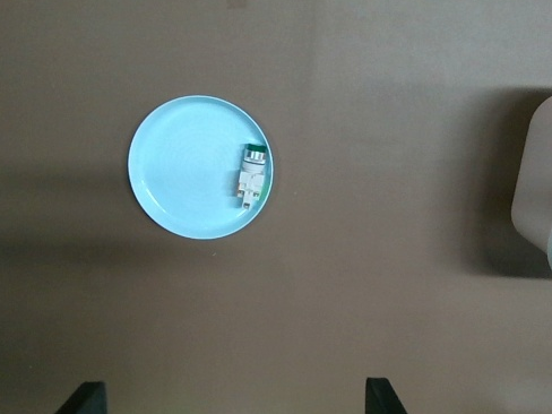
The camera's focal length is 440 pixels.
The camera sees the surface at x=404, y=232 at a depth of 61 centimeters.
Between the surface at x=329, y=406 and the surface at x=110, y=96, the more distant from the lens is the surface at x=329, y=406.
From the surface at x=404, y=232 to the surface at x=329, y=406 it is 30 centimeters.
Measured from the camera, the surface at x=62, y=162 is 57 centimeters away.
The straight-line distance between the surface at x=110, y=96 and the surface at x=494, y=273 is 57 centimeters.
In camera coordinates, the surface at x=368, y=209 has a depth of 60 centimeters.
